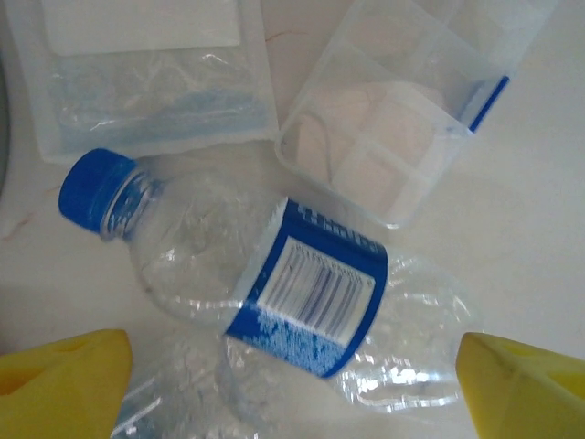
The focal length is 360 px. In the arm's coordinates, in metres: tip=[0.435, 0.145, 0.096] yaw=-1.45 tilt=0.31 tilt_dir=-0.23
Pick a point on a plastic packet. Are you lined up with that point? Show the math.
Plastic packet: at (121, 80)
Where the gripper would land: (288, 315)
Error right in the picture: about -0.063 m
Error up in the picture: about 0.079 m
Picture right, in the arm's axes = (cos(yaw), sin(yaw)) = (cos(-1.45), sin(-1.45)) = (0.121, -0.993)
Picture up, in the arm's axes = (-sin(yaw), cos(yaw)) = (0.993, 0.121)
Move = error right * picture right + error up * picture up = -0.063 * (0.121, -0.993) + 0.079 * (0.993, 0.121) = (0.071, 0.072) m
New position = tip + move = (0.435, 0.145) + (0.071, 0.072) = (0.506, 0.217) m
Distance to move = sqrt(0.071^2 + 0.072^2) = 0.101 m
Lined up (within 0.02 m)? 0.101 >= 0.02, so no
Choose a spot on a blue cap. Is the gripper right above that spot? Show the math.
Blue cap: at (94, 180)
Where the gripper would land: (288, 315)
Error right in the picture: about -0.065 m
Error up in the picture: about 0.041 m
Picture right, in the arm's axes = (cos(yaw), sin(yaw)) = (cos(-1.45), sin(-1.45)) = (0.121, -0.993)
Picture up, in the arm's axes = (-sin(yaw), cos(yaw)) = (0.993, 0.121)
Move = error right * picture right + error up * picture up = -0.065 * (0.121, -0.993) + 0.041 * (0.993, 0.121) = (0.033, 0.070) m
New position = tip + move = (0.435, 0.145) + (0.033, 0.070) = (0.468, 0.215) m
Distance to move = sqrt(0.033^2 + 0.070^2) = 0.077 m
Lined up (within 0.02 m)? 0.077 >= 0.02, so no
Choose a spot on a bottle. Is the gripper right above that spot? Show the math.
Bottle: at (240, 261)
Where the gripper would land: (288, 315)
Error right in the picture: about -0.015 m
Error up in the picture: about 0.017 m
Picture right, in the arm's axes = (cos(yaw), sin(yaw)) = (cos(-1.45), sin(-1.45)) = (0.121, -0.993)
Picture up, in the arm's axes = (-sin(yaw), cos(yaw)) = (0.993, 0.121)
Move = error right * picture right + error up * picture up = -0.015 * (0.121, -0.993) + 0.017 * (0.993, 0.121) = (0.015, 0.017) m
New position = tip + move = (0.435, 0.145) + (0.015, 0.017) = (0.450, 0.162) m
Distance to move = sqrt(0.015^2 + 0.017^2) = 0.023 m
Lined up (within 0.02 m)? 0.023 >= 0.02, so no
